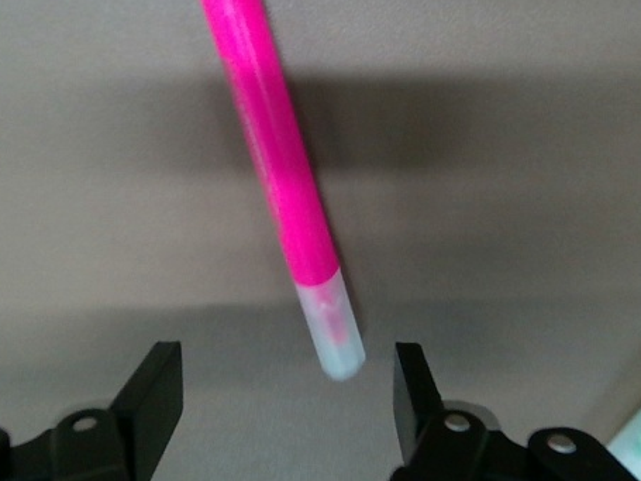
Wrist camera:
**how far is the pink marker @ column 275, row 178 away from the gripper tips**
around 6 cm

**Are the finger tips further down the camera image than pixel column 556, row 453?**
no

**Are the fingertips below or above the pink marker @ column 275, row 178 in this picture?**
below

